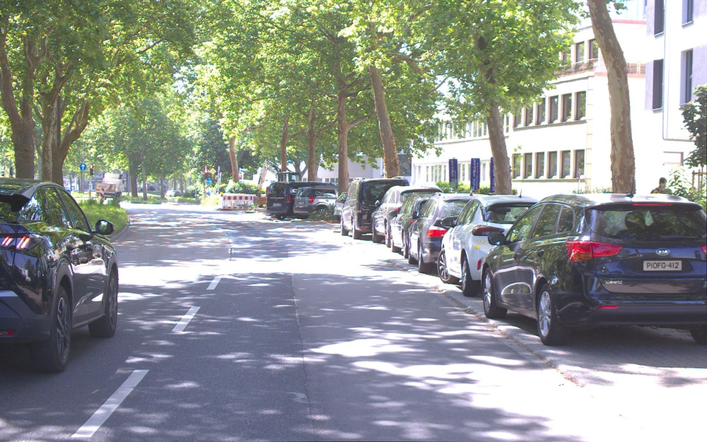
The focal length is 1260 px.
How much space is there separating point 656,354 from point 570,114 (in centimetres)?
5383

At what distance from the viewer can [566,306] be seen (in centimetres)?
1173

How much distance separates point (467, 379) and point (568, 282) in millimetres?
2144

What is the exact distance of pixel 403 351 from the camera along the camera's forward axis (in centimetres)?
1167

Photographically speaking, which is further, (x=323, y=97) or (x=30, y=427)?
(x=323, y=97)

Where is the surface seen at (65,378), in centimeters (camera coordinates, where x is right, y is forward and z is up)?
(-226, 997, -127)

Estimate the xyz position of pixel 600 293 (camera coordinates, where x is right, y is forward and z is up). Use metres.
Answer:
(2.29, 11.55, -0.70)

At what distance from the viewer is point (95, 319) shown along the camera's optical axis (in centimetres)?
1188

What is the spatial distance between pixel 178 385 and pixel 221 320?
199 inches

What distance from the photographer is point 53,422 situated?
8113 millimetres

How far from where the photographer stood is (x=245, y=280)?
21456mm

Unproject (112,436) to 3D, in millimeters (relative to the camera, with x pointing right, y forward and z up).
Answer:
(-1448, 7669, -1327)

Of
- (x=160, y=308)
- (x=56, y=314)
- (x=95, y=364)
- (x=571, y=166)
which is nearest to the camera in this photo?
(x=56, y=314)

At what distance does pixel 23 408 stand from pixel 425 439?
2832mm

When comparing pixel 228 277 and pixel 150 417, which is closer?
pixel 150 417

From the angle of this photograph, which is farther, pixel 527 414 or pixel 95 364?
pixel 95 364

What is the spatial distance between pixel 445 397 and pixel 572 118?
5625 cm

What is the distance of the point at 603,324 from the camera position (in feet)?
40.3

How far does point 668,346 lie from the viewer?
1225cm

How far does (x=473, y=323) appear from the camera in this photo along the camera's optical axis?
46.8 feet

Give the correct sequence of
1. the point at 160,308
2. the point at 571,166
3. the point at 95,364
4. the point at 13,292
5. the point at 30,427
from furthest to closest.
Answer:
1. the point at 571,166
2. the point at 160,308
3. the point at 95,364
4. the point at 13,292
5. the point at 30,427

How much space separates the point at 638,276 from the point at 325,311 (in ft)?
17.0

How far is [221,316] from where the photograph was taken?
1516 cm
